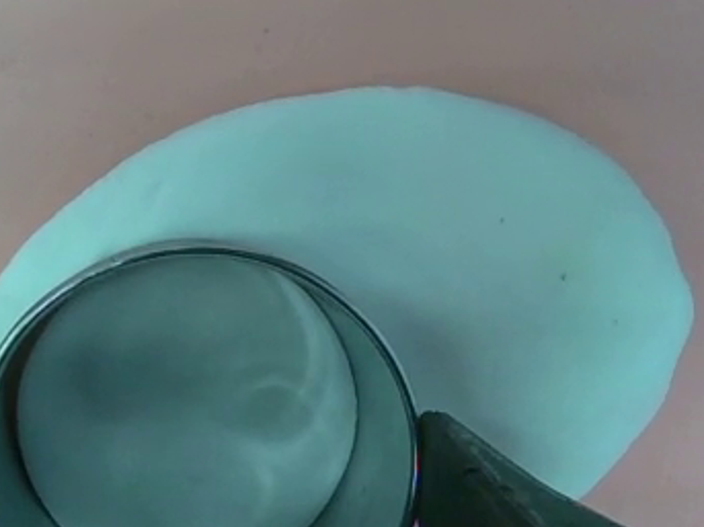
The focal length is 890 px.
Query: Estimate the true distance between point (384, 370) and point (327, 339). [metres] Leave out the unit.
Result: 0.012
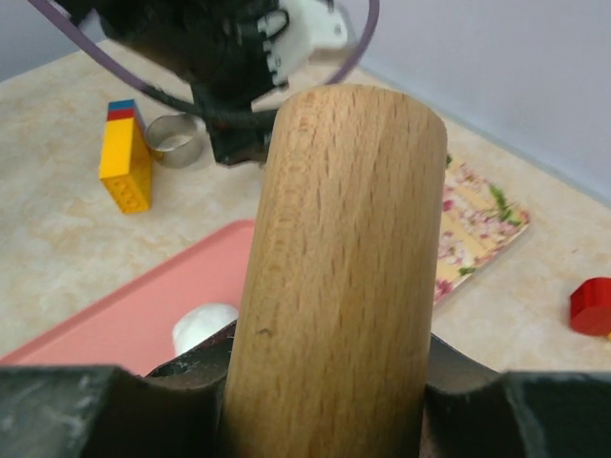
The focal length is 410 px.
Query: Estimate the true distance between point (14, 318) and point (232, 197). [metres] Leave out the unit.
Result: 0.256
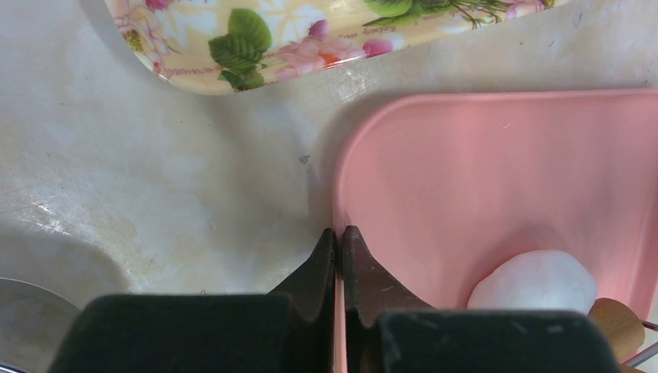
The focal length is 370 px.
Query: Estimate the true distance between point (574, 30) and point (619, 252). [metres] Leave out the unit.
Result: 0.146
